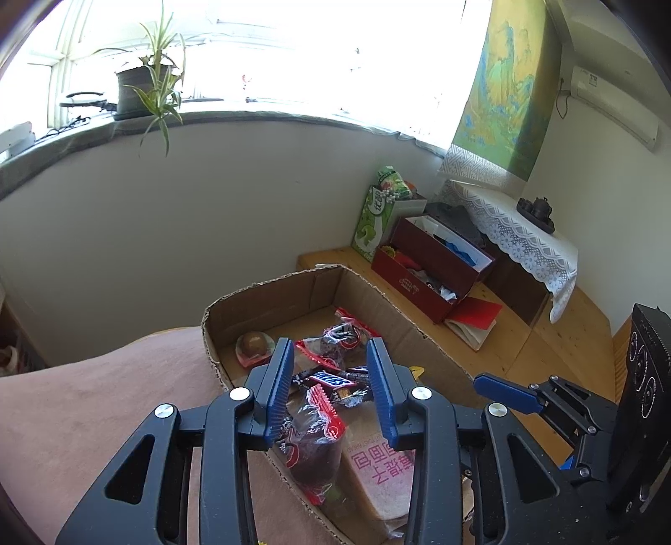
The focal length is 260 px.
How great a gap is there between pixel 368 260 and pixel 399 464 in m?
0.781

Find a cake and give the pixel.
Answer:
(317, 444)

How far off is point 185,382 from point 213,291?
552mm

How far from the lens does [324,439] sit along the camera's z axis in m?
0.136

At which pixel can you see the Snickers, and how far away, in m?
[332,380], 0.194 m

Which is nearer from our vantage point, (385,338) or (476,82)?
(385,338)

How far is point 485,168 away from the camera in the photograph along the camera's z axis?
3.525 feet

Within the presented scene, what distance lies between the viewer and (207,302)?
720 mm

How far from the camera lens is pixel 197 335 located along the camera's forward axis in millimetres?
247

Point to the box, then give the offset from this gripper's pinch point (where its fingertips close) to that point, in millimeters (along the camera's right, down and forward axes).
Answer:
[269,294], offset (-60, -20, 119)

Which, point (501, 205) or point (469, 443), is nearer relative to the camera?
point (469, 443)

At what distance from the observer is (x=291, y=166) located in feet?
2.009

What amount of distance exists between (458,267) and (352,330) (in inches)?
21.57

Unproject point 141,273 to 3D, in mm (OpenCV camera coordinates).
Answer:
(-476, -14, 525)

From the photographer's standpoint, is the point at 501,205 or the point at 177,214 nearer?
the point at 177,214

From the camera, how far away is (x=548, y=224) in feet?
2.862

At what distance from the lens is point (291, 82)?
106.0 centimetres

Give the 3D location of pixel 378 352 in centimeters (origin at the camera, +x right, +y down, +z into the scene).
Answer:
(2.1, 3.1, 10.5)

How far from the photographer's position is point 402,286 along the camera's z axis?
0.779m

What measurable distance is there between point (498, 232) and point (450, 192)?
0.284m
